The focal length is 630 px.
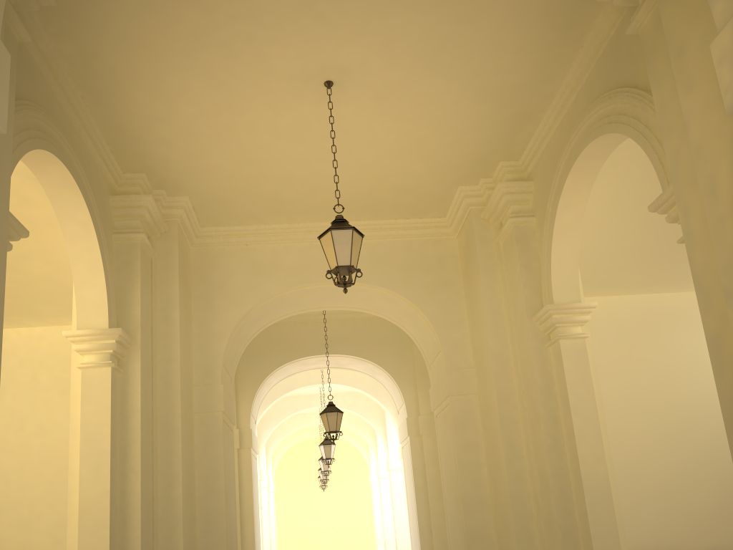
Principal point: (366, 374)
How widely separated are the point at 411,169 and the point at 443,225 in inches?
69.9

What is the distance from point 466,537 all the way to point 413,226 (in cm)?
513

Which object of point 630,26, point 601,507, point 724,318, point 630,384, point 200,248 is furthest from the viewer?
point 630,384

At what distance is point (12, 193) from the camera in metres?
8.97

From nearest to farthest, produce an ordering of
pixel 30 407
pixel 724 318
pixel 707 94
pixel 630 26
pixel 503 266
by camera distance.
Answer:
pixel 707 94 < pixel 724 318 < pixel 630 26 < pixel 503 266 < pixel 30 407

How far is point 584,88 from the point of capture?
7.16 m

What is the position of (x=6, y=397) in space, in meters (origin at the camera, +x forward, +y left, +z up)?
(13.92, 8.00, -0.51)

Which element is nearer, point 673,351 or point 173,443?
point 173,443

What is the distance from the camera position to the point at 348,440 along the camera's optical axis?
3110 centimetres

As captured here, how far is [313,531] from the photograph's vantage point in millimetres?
35201

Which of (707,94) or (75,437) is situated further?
(75,437)

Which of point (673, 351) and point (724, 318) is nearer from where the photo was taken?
point (724, 318)

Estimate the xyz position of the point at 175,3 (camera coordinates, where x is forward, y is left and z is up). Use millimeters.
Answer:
(5908, 1805, 3496)

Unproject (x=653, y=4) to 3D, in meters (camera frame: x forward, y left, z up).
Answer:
(5.16, -2.36, 3.05)

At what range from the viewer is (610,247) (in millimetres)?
12672

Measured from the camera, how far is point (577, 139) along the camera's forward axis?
727cm

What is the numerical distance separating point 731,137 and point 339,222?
12.3 ft

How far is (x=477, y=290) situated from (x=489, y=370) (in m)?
1.29

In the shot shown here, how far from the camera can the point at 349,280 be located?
21.3 ft

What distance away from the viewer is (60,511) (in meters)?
13.4

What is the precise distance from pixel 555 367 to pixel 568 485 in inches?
61.4

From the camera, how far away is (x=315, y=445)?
119 ft

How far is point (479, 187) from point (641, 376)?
8018 mm
